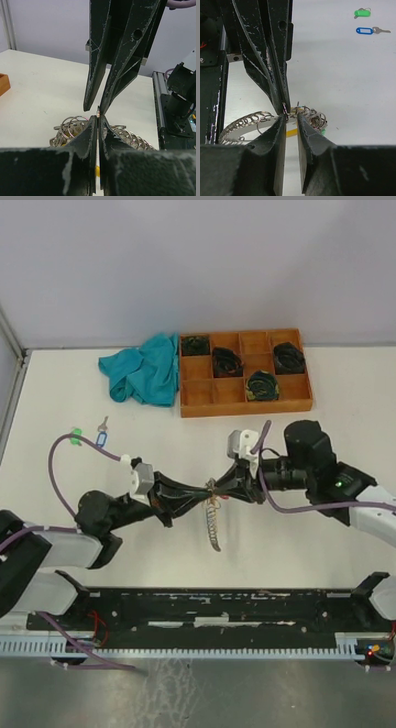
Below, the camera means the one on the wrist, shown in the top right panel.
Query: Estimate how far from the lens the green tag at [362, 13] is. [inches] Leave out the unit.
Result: 19.0
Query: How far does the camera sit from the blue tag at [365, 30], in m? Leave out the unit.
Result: 0.460
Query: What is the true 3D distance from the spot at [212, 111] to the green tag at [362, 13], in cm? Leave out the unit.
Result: 49.6
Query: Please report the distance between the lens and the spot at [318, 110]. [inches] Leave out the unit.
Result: 14.2
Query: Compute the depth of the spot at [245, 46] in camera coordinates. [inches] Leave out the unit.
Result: 6.3
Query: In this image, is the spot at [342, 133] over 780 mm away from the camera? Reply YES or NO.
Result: NO
